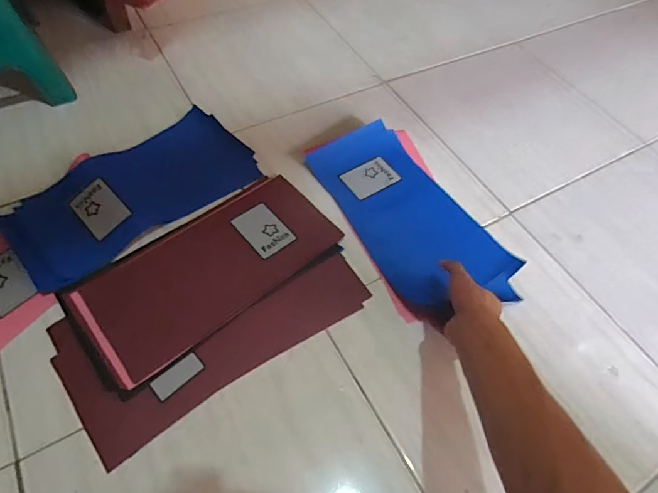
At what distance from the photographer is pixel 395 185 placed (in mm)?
743

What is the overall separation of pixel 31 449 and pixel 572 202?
897mm

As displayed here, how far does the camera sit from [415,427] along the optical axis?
1.757 ft

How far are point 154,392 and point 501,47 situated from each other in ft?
3.468

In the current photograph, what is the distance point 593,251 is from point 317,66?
64.3 cm

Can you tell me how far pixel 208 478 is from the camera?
1.590 ft

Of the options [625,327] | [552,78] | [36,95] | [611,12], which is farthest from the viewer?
[611,12]

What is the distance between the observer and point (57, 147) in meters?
0.712

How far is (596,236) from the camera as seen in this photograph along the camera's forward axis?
2.342 feet

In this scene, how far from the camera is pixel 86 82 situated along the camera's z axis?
0.783m

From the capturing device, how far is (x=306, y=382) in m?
0.552

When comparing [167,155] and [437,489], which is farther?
[167,155]

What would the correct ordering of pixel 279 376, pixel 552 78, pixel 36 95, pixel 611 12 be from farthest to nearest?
pixel 611 12 > pixel 552 78 > pixel 36 95 > pixel 279 376

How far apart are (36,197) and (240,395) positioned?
1.516ft

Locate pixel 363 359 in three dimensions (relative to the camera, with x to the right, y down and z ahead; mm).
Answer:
(48, 159, 580)

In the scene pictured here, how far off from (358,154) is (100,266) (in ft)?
1.545

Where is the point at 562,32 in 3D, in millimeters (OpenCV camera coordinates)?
(603, -551, 1069)

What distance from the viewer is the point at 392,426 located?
535 mm

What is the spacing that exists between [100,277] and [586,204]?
81.9cm

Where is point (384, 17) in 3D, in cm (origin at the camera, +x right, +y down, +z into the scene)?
(14.2, -58.8, 105.5)

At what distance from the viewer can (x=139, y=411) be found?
0.514m

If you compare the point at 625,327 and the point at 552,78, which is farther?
the point at 552,78

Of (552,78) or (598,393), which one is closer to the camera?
(598,393)
